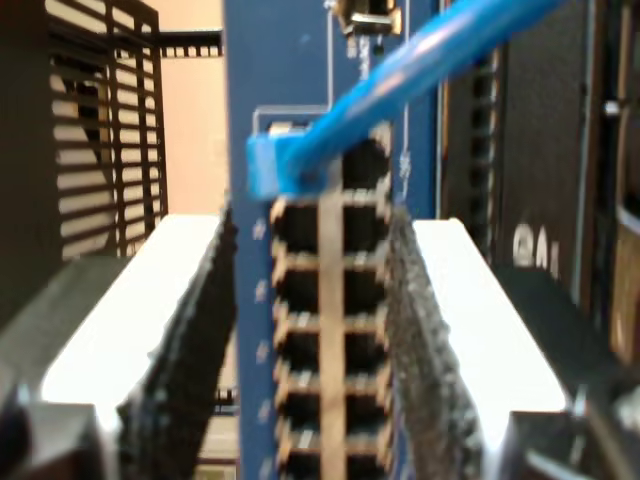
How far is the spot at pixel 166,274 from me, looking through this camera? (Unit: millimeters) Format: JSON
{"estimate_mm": 90}
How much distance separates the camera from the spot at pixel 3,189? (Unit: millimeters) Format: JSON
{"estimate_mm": 309}
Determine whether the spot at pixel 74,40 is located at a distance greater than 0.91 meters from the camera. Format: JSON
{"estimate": false}
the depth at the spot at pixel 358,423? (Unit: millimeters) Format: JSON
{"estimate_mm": 152}
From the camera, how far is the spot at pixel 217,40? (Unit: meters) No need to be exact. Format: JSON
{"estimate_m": 0.74}
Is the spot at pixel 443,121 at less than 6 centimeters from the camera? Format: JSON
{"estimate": false}
